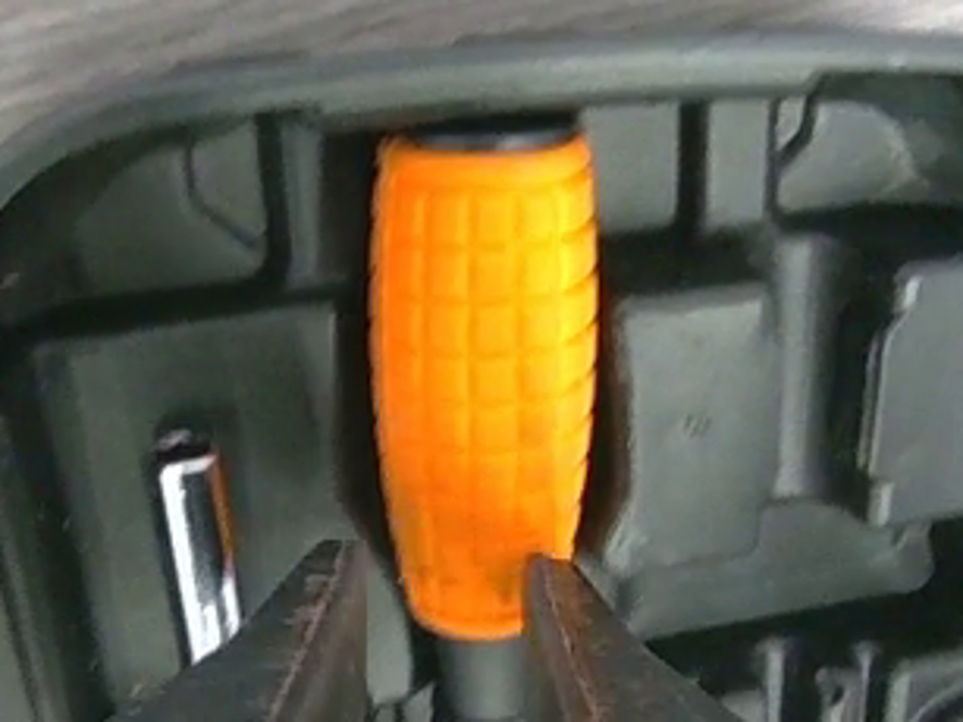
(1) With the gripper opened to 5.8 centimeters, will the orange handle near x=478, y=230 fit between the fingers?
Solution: Yes.
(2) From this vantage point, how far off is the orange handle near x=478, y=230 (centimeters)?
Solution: 13.1
